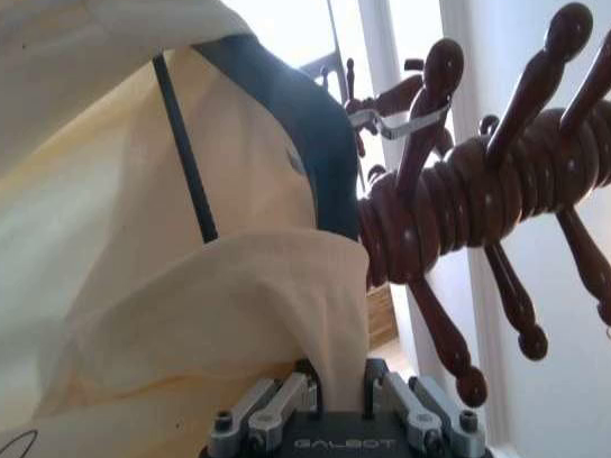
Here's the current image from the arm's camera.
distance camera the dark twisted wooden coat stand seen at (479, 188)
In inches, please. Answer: 14.3
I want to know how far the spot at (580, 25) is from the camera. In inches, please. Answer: 10.4
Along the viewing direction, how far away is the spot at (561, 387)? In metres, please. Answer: 2.277
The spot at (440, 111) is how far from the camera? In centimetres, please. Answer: 29.7
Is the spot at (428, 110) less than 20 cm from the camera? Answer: No
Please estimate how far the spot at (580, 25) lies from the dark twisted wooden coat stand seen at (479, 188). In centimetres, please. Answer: 13.1
